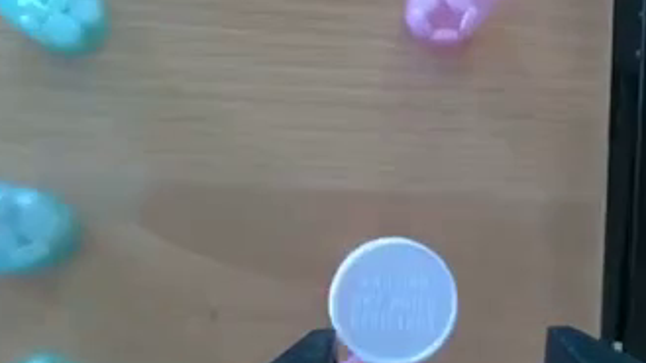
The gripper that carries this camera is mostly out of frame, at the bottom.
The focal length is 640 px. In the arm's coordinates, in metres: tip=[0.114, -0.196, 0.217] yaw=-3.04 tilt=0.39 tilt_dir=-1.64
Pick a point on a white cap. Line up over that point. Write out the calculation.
White cap: at (393, 289)
Spot straight below the gripper: (434, 336)
Error right in the image: about -0.009 m
Error up in the image: about 0.010 m
Image right, in the arm's axes = (cos(yaw), sin(yaw)) = (cos(-3.04), sin(-3.04)) = (-0.995, -0.101)
Image up, in the arm's axes = (-sin(yaw), cos(yaw)) = (0.101, -0.995)
Move = error right * image right + error up * image up = -0.009 * (-0.995, -0.101) + 0.010 * (0.101, -0.995) = (0.010, -0.009) m
Target = tip + move = (0.114, -0.196) + (0.010, -0.009) = (0.124, -0.205) m
Distance to move = sqrt(0.010^2 + (-0.009)^2) = 0.013 m
Lined up to begin with (within 0.02 m)? 0.013 < 0.02, so yes
